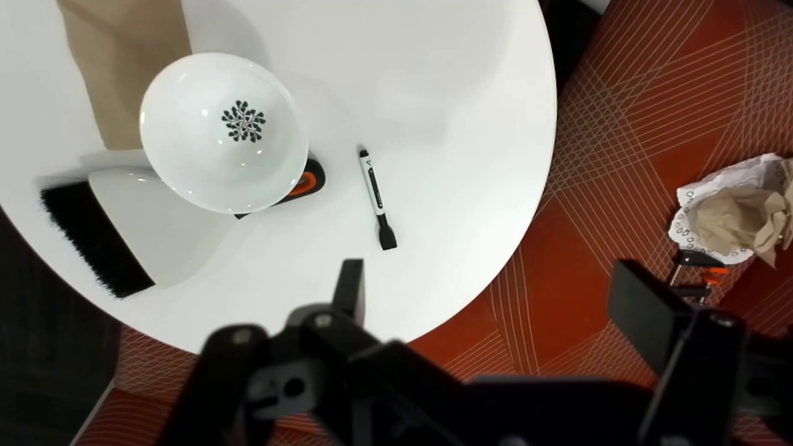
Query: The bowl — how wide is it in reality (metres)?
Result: 0.14
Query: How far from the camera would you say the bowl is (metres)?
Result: 0.46
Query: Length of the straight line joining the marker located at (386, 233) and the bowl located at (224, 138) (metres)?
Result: 0.20
